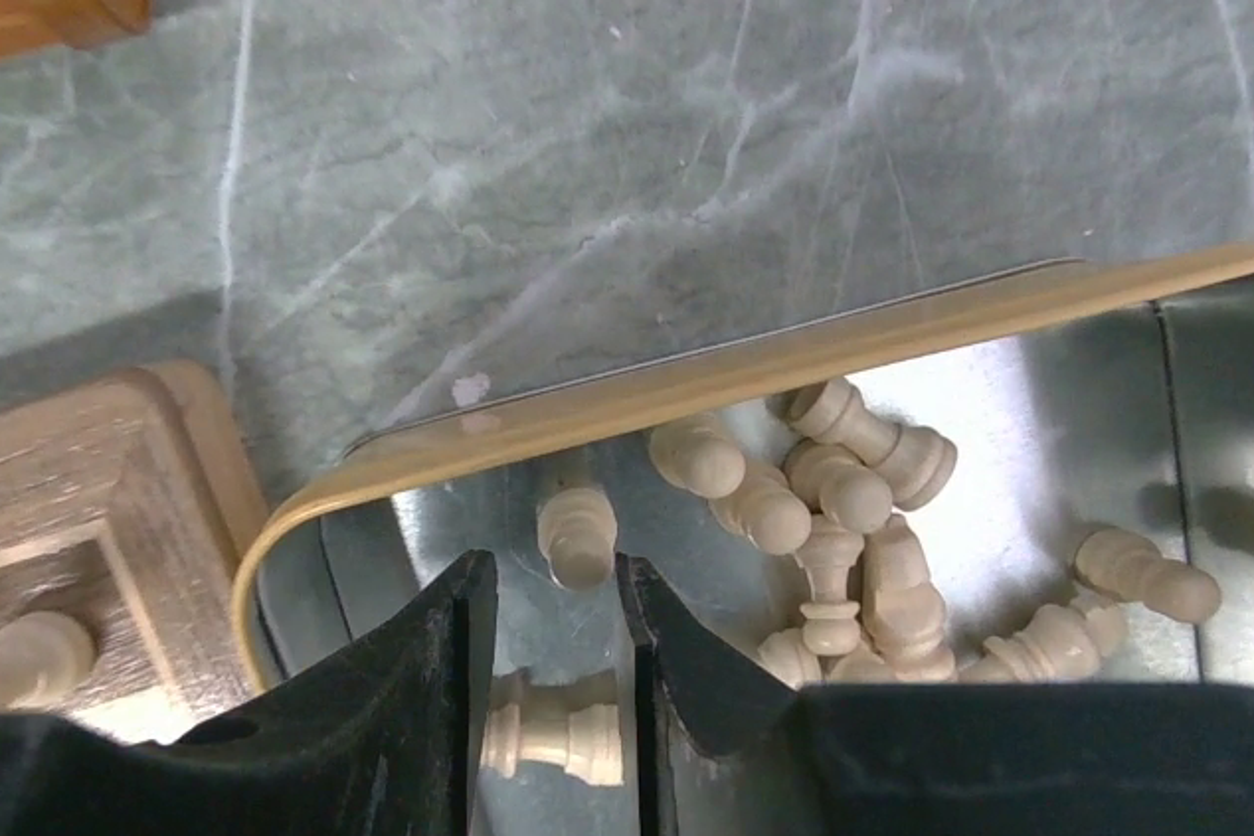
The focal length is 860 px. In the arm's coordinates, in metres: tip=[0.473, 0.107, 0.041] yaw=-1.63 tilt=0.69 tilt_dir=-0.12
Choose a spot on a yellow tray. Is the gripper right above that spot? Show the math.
Yellow tray: pixel (764, 364)
Going straight down, the gripper lands at: (554, 565)
Error right in the picture ≈ 0.033 m
Error up in the picture ≈ 0.037 m
Picture right, in the arm's axes = (cos(yaw), sin(yaw)) = (cos(-1.63), sin(-1.63)) = (-0.059, -0.998)
Picture up, in the arm's axes = (-sin(yaw), cos(yaw)) = (0.998, -0.059)
Move = error right * picture right + error up * picture up = 0.033 * (-0.059, -0.998) + 0.037 * (0.998, -0.059) = (0.035, -0.035) m
Goal = tip + move = (0.473, 0.107) + (0.035, -0.035) = (0.508, 0.072) m
Distance to move = sqrt(0.035^2 + (-0.035)^2) = 0.049 m
Lined up (within 0.02 m)? 0.049 >= 0.02, so no
